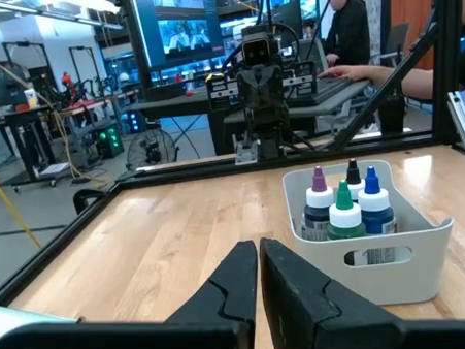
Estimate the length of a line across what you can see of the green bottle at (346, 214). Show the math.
Physical span ≈ 5.2 cm
Edges: (346, 182), (346, 238)
Span in the image = 238 − 182 = 56 px
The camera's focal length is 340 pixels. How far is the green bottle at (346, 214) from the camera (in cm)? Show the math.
Distance = focal length × physical span ÷ span in the image = 340 × 5.2 ÷ 56 = 31.6 cm
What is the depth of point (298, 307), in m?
0.069
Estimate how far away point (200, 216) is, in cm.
60.7
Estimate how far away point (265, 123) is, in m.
0.732
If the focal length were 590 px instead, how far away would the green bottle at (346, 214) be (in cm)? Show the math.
Distance = focal length × physical span ÷ span in the image = 590 × 5.2 ÷ 56 = 54.8 cm
